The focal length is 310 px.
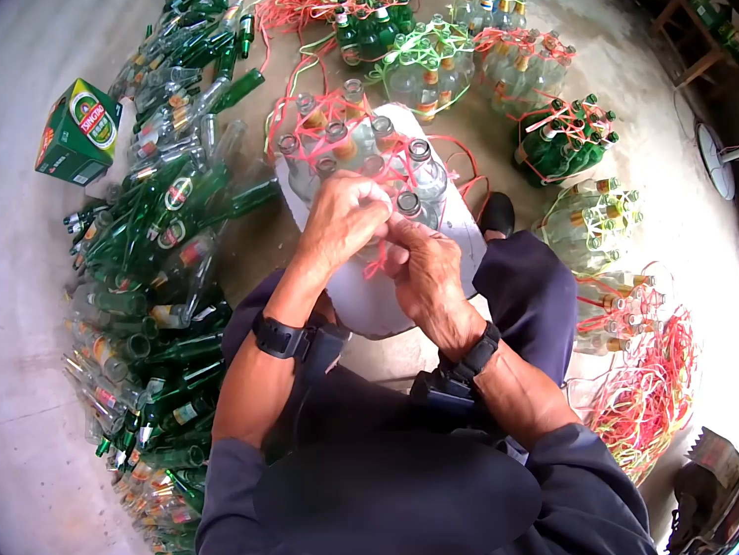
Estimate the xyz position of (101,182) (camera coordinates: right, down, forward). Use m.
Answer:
(-0.952, -0.333, 0.725)

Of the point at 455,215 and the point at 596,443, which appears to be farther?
the point at 455,215

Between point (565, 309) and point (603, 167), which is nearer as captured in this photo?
point (565, 309)

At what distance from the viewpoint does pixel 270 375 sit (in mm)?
296

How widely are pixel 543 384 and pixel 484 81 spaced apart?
884 millimetres

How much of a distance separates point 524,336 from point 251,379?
0.320 m

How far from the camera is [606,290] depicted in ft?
1.886

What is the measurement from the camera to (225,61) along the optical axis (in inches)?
34.02

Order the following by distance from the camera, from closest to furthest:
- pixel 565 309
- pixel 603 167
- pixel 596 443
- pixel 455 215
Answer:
pixel 596 443 < pixel 565 309 < pixel 455 215 < pixel 603 167

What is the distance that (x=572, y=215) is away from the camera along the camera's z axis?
57.3 centimetres

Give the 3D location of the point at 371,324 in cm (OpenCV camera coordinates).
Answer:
(0.3, 9.1, 58.6)

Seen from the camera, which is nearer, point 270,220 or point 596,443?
point 596,443

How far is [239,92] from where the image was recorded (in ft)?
2.791

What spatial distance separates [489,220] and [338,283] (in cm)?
43.4

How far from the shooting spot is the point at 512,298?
381 mm

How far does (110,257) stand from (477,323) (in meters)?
0.926

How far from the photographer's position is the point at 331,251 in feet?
0.923

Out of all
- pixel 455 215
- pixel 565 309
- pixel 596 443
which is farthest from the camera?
pixel 455 215

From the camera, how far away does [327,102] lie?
36.7 cm

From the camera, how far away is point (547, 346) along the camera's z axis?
0.330 metres

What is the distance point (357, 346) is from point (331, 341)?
0.512 metres

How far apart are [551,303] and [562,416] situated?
137 mm

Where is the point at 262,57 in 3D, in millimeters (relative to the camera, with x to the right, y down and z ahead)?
(-404, -826, 874)
